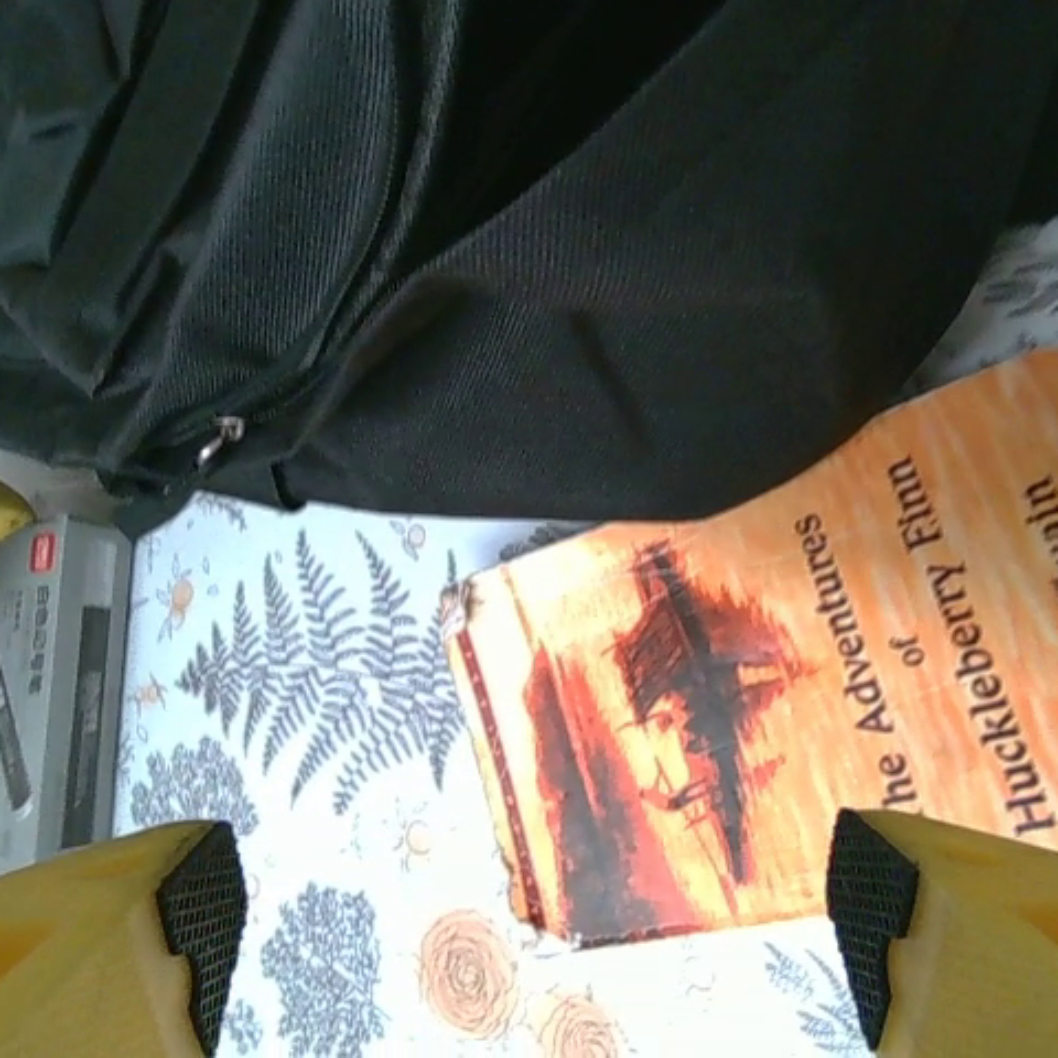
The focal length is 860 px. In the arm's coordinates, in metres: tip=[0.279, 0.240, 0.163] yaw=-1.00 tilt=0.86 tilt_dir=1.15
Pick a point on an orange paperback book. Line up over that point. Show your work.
Orange paperback book: at (805, 662)
Where the gripper would land: (825, 793)
Error right in the picture ≈ -0.001 m
Error up in the picture ≈ 0.029 m
Picture right, in the arm's axes = (cos(yaw), sin(yaw)) = (cos(-1.00), sin(-1.00)) = (0.540, -0.841)
Picture up, in the arm's axes = (-sin(yaw), cos(yaw)) = (0.841, 0.540)
Move = error right · picture right + error up · picture up = -0.001 · (0.540, -0.841) + 0.029 · (0.841, 0.540) = (0.024, 0.017) m
Goal = tip + move = (0.279, 0.240) + (0.024, 0.017) = (0.303, 0.257) m
Length of the move = √(0.024² + 0.017²) = 0.029 m
Lined up before moving (within 0.02 m)? 0.029 ≥ 0.02, so no
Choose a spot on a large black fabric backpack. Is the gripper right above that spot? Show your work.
Large black fabric backpack: at (541, 265)
Where the gripper would land: (825, 793)
Error right in the picture ≈ -0.011 m
Error up in the picture ≈ 0.087 m
Picture right, in the arm's axes = (cos(yaw), sin(yaw)) = (cos(-1.00), sin(-1.00)) = (0.540, -0.841)
Picture up, in the arm's axes = (-sin(yaw), cos(yaw)) = (0.841, 0.540)
Move = error right · picture right + error up · picture up = -0.011 · (0.540, -0.841) + 0.087 · (0.841, 0.540) = (0.067, 0.056) m
Goal = tip + move = (0.279, 0.240) + (0.067, 0.056) = (0.346, 0.296) m
Length of the move = √(0.067² + 0.056²) = 0.087 m
Lined up (within 0.02 m)? 0.087 ≥ 0.02, so no
